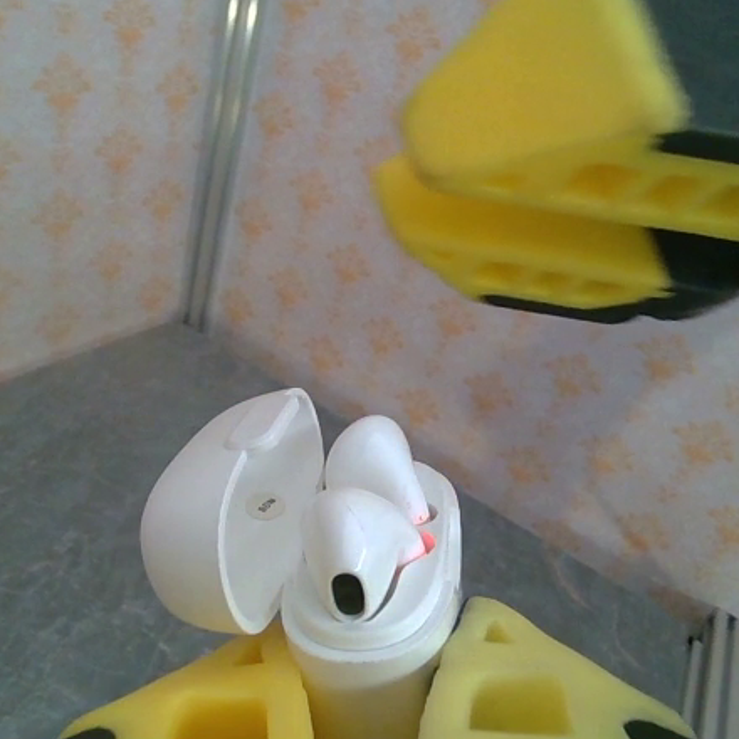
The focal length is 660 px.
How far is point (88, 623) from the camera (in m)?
0.484
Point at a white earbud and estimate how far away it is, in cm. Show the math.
Position in the image: (360, 536)
Endpoints: (304, 512), (391, 583)
Span in the image = √((391 - 304)² + (583 - 512)²) = 112 px
True span ≈ 1.3 cm
Depth = focal length × true span / span in the image = 660 × 1.3 / 112 = 7.7 cm
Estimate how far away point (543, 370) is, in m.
0.702
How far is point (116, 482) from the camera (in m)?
0.608
